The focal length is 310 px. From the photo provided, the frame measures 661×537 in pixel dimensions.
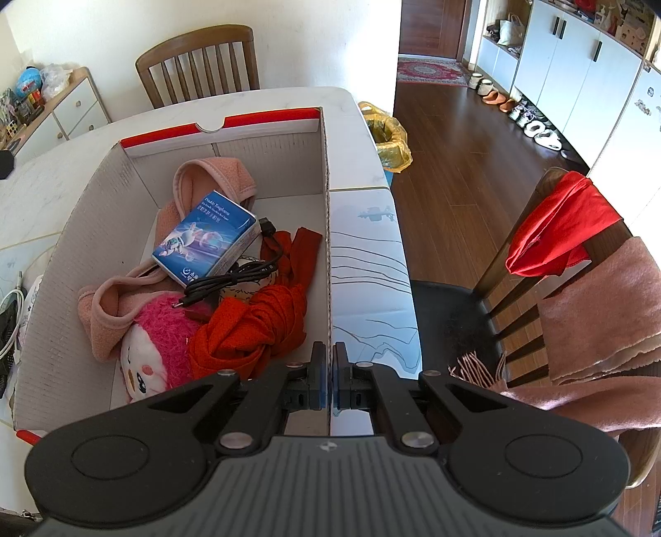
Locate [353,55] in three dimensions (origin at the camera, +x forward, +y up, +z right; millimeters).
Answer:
(953, 835, 101)

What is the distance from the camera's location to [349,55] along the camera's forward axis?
3.123ft

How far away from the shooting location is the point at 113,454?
4.3cm

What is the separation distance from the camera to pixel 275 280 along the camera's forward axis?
0.768 ft

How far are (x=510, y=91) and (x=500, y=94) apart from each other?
0.403 ft

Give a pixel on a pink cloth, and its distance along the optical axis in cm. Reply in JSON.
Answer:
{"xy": [207, 180], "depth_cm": 25.4}

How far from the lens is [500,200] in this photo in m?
1.278

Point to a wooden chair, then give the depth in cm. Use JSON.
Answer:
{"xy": [200, 41], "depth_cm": 75.6}

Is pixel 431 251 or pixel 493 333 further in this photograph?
pixel 431 251

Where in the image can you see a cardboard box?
(322, 174)

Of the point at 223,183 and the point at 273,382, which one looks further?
the point at 223,183

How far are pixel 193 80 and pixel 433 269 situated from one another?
1.150 m

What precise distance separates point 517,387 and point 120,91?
1.614 m

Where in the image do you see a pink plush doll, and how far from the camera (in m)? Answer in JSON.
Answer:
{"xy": [155, 351], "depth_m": 0.155}

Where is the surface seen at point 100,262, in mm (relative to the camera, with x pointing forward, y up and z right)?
(219, 11, -201)

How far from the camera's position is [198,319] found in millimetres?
173

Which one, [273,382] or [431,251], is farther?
[431,251]

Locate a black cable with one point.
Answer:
[236,275]

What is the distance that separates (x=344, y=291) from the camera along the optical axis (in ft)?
0.833

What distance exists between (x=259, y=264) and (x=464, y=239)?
3.708 feet

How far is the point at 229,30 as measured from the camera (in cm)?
73.7

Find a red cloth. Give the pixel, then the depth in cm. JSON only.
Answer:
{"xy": [252, 326], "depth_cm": 16.8}

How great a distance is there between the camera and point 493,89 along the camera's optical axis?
5.850 ft
